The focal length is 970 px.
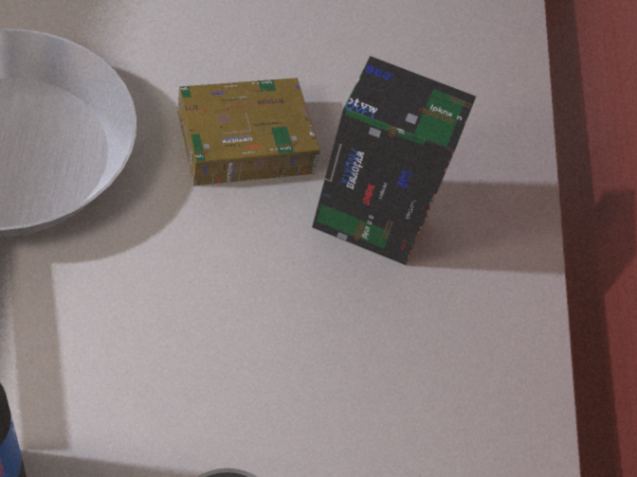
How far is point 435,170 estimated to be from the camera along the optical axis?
0.791 m

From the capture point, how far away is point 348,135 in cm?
79.7

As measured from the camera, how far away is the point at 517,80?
1067mm

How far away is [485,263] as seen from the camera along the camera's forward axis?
3.017ft

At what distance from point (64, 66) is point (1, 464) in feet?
1.443

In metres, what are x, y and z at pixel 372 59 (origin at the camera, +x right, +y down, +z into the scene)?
(0.045, -0.150, 0.810)

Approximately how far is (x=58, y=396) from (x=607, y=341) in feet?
1.690

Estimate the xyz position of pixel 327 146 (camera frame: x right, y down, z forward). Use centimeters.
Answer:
(0.9, -9.3, 97.1)

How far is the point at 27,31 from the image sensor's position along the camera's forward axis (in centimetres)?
93.5

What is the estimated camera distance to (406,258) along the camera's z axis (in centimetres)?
89.5

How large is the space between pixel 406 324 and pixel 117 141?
320mm

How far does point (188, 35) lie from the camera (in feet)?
3.375

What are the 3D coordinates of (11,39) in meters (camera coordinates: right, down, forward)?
(-0.299, -0.195, 0.936)

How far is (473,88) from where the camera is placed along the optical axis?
1050 mm

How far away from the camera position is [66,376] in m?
0.788

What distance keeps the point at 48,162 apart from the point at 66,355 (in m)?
0.203
